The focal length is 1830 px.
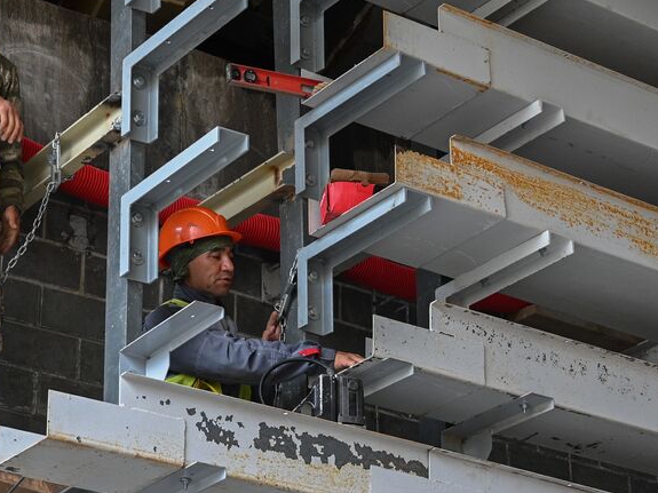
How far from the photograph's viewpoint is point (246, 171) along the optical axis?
29.6 feet

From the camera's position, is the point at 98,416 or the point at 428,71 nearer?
the point at 98,416

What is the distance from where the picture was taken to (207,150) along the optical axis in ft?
20.3

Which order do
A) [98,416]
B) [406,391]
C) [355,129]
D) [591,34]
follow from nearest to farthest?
[98,416] → [406,391] → [591,34] → [355,129]

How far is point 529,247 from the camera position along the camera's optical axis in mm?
7065

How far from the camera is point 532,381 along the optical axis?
6.92m

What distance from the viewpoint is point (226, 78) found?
362 inches

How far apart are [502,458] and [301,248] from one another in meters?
2.83

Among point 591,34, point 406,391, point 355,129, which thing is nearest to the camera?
point 406,391

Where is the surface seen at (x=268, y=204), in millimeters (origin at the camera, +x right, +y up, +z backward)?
(-279, 194, -8458)

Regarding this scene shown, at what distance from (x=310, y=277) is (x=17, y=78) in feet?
6.30

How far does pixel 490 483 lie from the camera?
6.63 metres

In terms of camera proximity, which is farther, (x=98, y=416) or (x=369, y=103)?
(x=369, y=103)

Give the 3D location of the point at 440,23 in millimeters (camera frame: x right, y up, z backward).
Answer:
(423, 857, -7181)

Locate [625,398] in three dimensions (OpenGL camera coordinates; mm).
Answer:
(1143, -591, -7188)

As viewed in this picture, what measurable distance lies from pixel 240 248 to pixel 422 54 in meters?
2.16

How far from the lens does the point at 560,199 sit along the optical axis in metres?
7.15

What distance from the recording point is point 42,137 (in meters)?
8.39

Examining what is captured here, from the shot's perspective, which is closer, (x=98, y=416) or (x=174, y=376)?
(x=98, y=416)

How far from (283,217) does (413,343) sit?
0.98m

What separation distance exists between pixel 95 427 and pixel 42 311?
7.91 ft

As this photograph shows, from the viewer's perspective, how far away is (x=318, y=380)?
21.3 feet

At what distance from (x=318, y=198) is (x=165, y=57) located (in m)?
0.84
